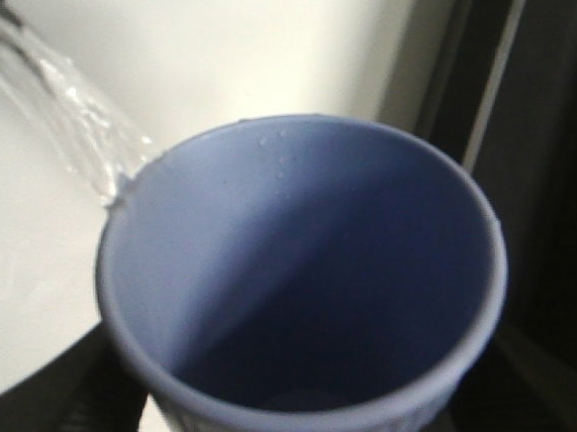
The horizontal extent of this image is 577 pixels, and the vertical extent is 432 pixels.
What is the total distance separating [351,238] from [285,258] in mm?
23

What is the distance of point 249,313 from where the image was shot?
16.4 cm

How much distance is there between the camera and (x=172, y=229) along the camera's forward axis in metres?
0.134

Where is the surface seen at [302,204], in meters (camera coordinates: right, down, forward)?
(0.004, -0.004, 0.155)

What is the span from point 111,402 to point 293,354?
0.095 meters

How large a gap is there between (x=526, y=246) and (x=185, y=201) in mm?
252

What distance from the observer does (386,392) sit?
15.8cm

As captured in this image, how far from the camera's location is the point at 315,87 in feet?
1.137

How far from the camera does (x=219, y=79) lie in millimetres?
338

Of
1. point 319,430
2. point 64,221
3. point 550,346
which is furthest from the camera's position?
point 64,221

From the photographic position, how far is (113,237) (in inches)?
4.40

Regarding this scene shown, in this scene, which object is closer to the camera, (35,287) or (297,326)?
(297,326)

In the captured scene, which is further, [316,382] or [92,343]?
[316,382]

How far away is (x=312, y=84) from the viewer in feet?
1.137

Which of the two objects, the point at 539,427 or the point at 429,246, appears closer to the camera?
the point at 539,427

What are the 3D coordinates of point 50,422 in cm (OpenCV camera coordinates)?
(-3.2, 2.8, 7.0)

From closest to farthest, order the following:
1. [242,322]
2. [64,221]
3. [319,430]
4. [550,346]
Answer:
[319,430] → [242,322] → [550,346] → [64,221]

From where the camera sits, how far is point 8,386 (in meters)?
0.355

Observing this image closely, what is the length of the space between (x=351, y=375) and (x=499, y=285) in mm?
84

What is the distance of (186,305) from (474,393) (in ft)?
0.257

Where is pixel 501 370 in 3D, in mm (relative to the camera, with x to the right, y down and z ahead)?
(37, 27, 87)

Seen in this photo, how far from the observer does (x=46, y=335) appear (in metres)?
0.353

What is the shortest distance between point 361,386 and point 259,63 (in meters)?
0.240
